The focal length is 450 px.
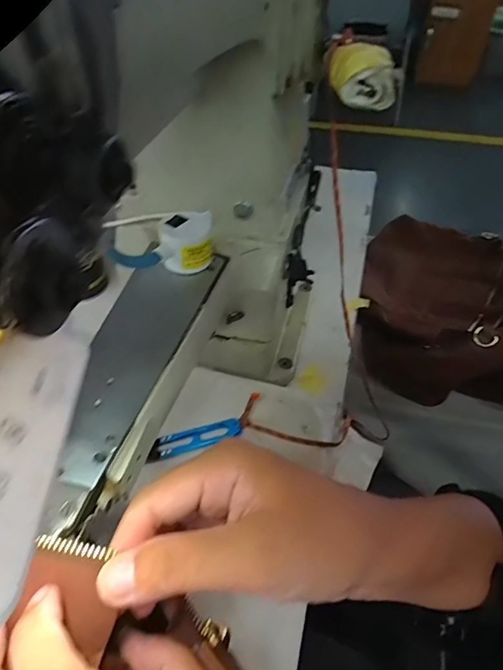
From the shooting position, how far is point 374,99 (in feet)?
0.888

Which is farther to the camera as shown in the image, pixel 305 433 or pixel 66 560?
pixel 305 433

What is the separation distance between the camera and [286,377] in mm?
453

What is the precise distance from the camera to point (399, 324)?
676 mm

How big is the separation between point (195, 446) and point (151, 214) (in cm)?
19.5

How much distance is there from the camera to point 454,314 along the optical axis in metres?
0.705

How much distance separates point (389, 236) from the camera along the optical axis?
0.816m

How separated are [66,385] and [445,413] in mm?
671

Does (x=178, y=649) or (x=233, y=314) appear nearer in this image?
(x=178, y=649)

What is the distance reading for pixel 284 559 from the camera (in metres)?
0.182

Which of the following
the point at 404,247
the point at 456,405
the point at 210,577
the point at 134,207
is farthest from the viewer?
the point at 404,247

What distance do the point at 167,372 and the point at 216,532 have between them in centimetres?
11.0

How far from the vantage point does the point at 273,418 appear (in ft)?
1.305

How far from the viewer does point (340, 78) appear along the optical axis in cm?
27.0

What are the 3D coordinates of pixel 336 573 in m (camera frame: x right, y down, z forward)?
(0.037, 0.103, 0.193)

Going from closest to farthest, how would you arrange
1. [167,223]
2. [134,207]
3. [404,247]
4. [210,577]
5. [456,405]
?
[210,577]
[167,223]
[134,207]
[456,405]
[404,247]

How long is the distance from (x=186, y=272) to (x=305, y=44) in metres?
0.169

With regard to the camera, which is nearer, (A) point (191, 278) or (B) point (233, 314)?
(A) point (191, 278)

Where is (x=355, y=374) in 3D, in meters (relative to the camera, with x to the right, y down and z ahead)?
(0.164, 0.063, 0.707)

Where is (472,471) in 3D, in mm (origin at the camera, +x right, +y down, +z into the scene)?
(360, 222, 729)

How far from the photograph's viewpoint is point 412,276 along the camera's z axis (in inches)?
31.05

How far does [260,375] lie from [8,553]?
0.364 m

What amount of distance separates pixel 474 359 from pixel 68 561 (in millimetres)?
577
